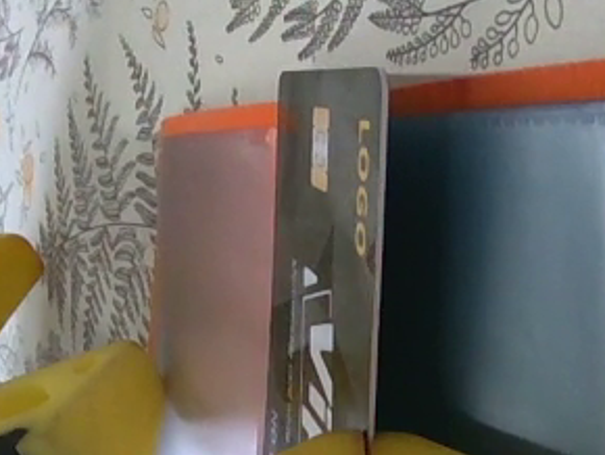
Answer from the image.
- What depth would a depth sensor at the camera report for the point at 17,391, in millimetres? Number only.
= 161
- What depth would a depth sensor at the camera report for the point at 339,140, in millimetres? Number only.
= 103
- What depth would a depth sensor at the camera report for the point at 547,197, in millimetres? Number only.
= 85
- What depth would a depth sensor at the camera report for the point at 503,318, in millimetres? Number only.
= 91
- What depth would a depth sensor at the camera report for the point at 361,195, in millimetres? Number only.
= 97
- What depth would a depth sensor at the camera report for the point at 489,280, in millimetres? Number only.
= 93
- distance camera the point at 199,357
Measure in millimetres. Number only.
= 166
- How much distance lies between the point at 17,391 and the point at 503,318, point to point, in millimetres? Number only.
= 105
